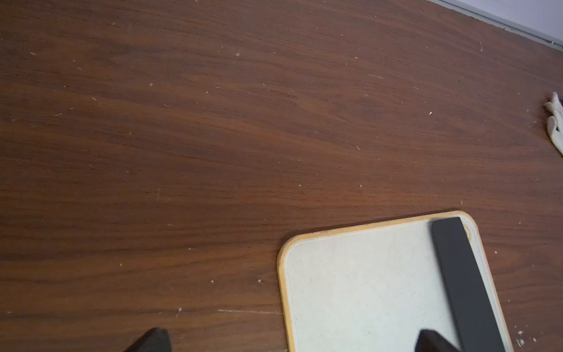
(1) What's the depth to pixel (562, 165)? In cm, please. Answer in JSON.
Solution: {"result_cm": 38.4}
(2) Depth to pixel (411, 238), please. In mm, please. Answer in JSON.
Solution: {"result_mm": 260}
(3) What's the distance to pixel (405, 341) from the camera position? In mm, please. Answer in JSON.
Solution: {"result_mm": 226}
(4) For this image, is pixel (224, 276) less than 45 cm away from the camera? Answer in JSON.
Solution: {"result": true}
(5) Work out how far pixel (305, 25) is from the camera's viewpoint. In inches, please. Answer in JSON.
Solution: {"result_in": 12.1}
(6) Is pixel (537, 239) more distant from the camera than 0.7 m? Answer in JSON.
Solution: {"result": false}
